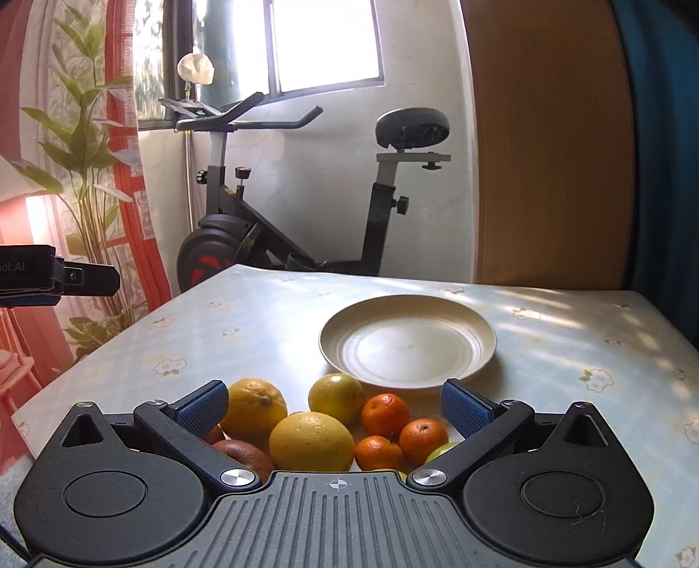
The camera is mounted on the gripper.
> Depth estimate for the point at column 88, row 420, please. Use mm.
70 mm
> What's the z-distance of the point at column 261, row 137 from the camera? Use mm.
1180 mm
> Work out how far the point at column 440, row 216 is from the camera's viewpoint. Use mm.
1092 mm
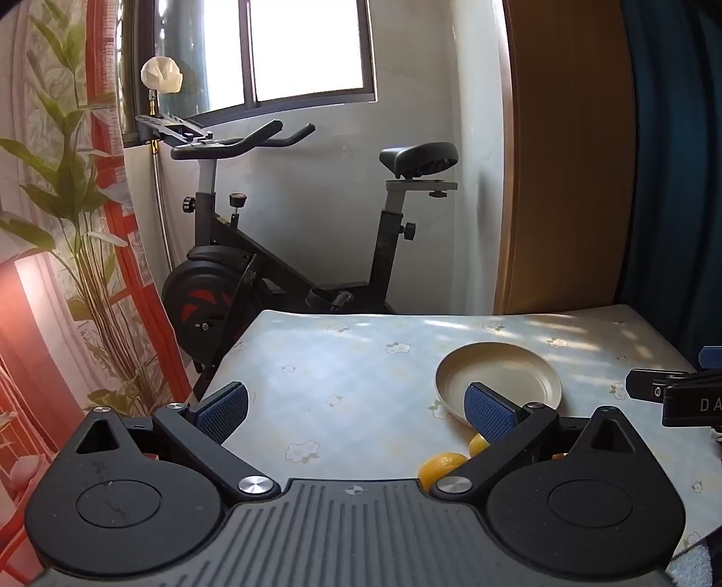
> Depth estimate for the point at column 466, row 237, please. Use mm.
1044 mm
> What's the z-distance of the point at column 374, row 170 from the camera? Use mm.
1139 mm
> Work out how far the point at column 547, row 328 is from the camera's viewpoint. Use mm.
599 mm
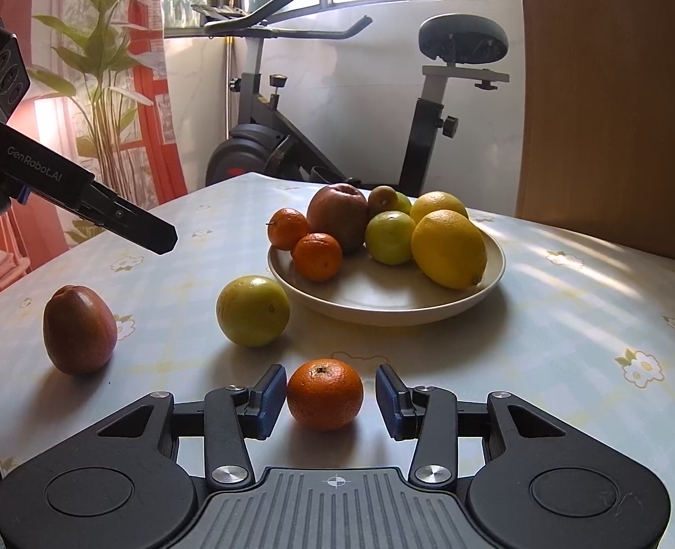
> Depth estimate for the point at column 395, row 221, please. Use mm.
281 mm
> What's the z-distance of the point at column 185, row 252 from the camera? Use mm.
359 mm
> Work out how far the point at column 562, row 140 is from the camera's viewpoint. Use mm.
364 mm
